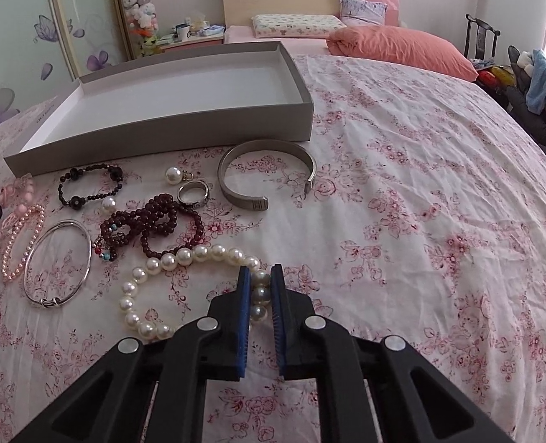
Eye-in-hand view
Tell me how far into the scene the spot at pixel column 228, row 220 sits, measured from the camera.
about 5.9 inches
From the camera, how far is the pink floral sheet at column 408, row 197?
about 6.4 inches
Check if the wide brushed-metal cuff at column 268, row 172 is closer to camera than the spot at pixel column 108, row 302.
no
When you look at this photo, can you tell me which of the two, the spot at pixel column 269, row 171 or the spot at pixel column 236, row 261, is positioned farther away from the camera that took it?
the spot at pixel column 269, row 171
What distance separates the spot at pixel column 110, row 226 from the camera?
about 5.2 inches
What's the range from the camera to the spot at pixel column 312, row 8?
about 59.0 inches
